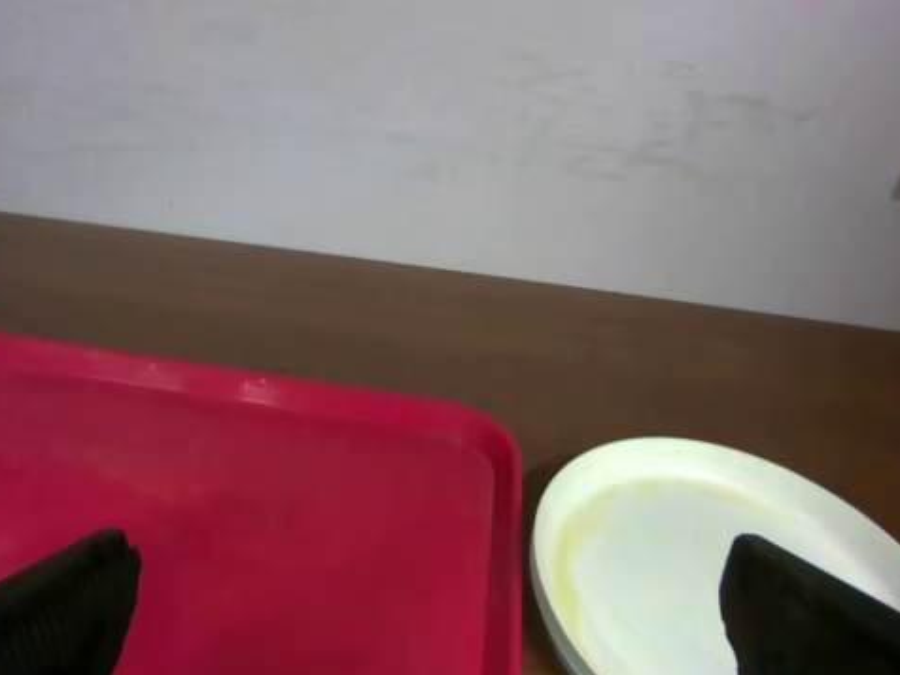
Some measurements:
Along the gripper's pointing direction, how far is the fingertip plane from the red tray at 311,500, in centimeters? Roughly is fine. approximately 19 centimeters
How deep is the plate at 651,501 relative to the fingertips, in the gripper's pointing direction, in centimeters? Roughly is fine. approximately 20 centimeters
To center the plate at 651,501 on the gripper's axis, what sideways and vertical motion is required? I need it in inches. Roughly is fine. 5 inches to the right, then 6 inches down
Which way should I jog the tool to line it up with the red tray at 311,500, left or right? left
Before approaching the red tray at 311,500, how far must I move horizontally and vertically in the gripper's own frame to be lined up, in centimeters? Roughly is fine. 6 centimeters to the left, then 15 centimeters down
